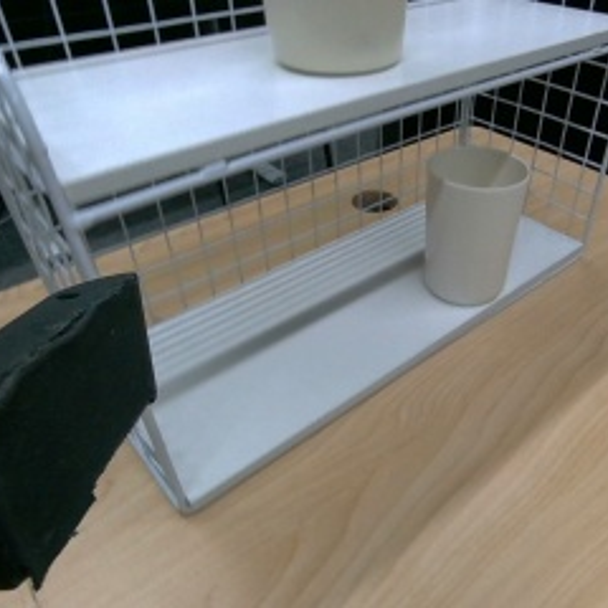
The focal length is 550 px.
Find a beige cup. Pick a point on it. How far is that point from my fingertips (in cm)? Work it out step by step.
Where the fingertips would meet: pixel (431, 314), depth: about 11.2 cm
Beige cup: pixel (472, 226), depth: about 37.9 cm
Ahead = object depth - fingertip depth = 37.9 - 11.2 = 26.7 cm
Right of the fingertips: about 5.2 cm
Down from the fingertips: about -5.5 cm
Total distance = sqrt(ahead^2 + right^2 + down^2) = sqrt(26.7^2 + 5.2^2 + (-5.5)^2) = 27.8 cm
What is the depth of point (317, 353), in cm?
39.0
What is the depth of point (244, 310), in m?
0.425
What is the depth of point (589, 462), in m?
0.343
